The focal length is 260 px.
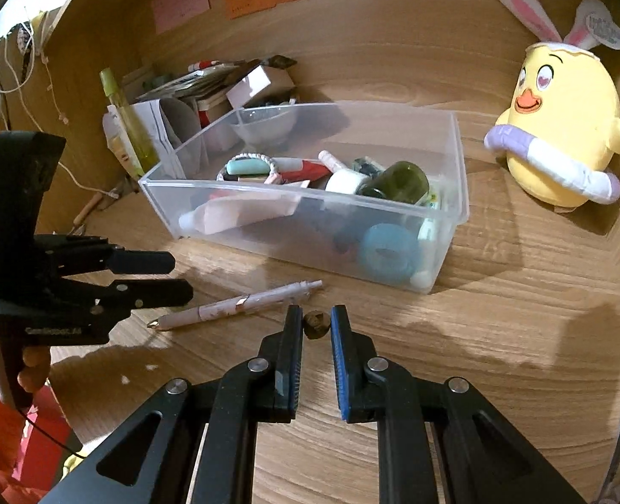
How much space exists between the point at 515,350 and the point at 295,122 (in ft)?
0.980

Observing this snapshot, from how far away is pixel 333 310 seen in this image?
115 millimetres

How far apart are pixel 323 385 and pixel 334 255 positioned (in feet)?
0.276

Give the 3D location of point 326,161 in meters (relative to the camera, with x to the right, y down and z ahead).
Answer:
(0.018, -0.098, 0.272)

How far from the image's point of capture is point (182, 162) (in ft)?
0.775

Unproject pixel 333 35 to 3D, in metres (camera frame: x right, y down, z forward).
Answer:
(0.031, -0.293, 0.267)

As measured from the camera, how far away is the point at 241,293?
0.641 ft

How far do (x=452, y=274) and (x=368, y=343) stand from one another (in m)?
0.115

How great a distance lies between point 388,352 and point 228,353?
10.4cm

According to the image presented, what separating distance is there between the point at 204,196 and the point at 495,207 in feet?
0.854

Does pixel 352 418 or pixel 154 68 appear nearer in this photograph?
pixel 352 418

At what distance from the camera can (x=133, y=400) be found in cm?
14.1

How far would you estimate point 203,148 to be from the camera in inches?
10.17

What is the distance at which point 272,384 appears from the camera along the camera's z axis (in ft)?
0.242

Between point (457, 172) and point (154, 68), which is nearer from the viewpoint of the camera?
point (457, 172)

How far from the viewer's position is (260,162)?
0.229 metres

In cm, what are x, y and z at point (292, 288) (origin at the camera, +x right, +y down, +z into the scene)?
(-1.2, 2.5, 18.0)

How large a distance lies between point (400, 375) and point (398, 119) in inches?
9.24

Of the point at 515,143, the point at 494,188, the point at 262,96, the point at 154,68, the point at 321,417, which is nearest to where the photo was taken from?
the point at 321,417

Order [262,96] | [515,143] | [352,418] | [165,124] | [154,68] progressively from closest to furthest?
[352,418] < [515,143] < [165,124] < [262,96] < [154,68]

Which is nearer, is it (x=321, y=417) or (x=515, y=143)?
(x=321, y=417)

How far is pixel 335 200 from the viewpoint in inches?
5.23

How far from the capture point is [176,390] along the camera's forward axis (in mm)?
63
